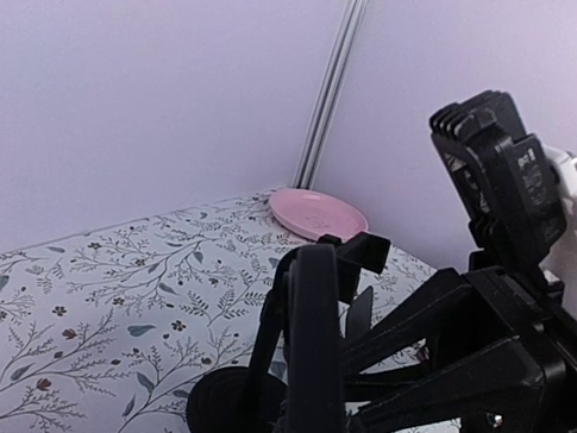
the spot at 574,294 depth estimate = 12.8 cm
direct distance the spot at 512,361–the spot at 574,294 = 4.5 cm
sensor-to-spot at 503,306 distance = 13.8 cm
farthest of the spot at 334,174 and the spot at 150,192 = the spot at 334,174
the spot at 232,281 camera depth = 55.3 cm
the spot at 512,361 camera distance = 11.2 cm
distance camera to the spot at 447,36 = 69.1 cm
